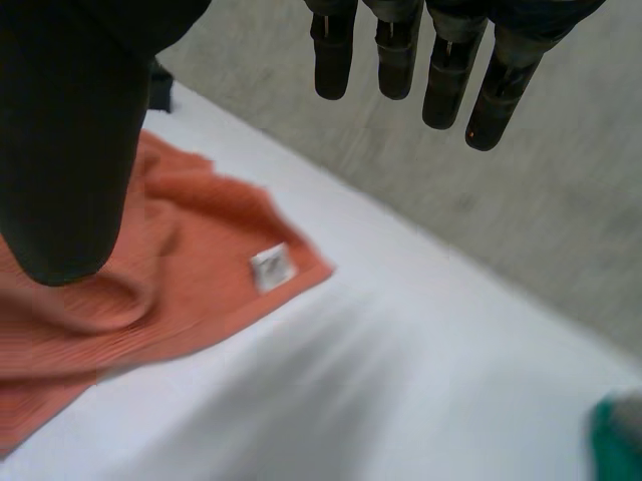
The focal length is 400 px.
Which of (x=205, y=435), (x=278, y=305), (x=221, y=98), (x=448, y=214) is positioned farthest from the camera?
(x=221, y=98)

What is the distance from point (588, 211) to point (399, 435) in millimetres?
438

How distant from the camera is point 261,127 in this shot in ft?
2.504

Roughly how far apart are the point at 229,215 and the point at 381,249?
21.0 cm

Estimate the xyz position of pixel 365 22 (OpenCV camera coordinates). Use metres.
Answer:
(0.076, -0.338, 0.618)

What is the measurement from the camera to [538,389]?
0.380 m

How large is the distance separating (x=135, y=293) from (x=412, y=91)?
0.507 meters

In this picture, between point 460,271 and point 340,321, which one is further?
point 460,271

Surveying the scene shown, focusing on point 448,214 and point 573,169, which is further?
point 448,214

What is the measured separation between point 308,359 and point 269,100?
57.1 centimetres

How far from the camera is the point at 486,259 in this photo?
0.609m

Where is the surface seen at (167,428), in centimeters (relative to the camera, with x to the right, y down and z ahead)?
(-8.1, 10.3, 21.1)

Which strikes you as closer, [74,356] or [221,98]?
[74,356]

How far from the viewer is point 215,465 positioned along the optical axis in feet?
0.669

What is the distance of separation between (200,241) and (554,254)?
48.7 centimetres

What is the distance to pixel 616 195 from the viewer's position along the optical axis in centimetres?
50.8

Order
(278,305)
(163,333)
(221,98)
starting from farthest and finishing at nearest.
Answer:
1. (221,98)
2. (278,305)
3. (163,333)

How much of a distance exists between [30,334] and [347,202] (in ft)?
1.504

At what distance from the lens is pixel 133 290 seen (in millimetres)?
264

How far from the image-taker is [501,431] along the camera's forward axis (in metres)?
0.309

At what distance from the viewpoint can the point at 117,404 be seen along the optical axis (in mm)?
211

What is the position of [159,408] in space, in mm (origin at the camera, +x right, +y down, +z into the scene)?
(-88, 95, 218)

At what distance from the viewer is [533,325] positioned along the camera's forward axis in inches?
19.98
